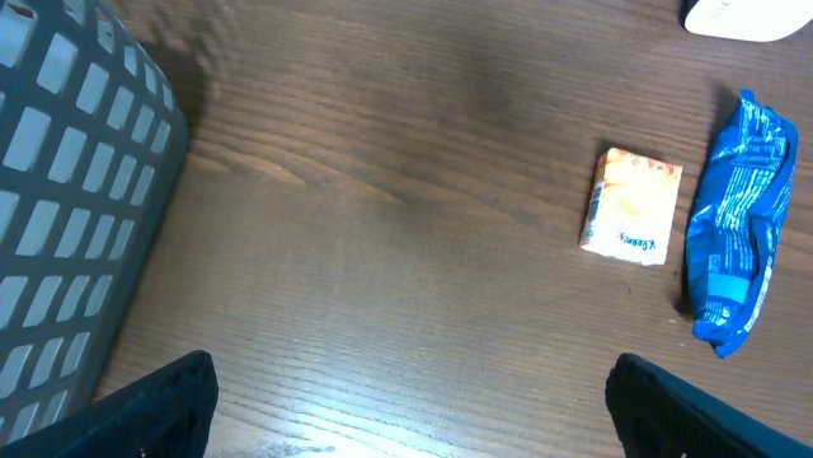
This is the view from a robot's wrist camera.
<question>Gripper needs to go left or right to reach the blue packet? Answer in JSON.</question>
<answer>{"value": "right"}</answer>
<question>Give the along-axis distance from the fingertip plane to the blue packet. Answer in centimetres. Answer in JSON.</question>
<answer>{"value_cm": 21.1}</answer>
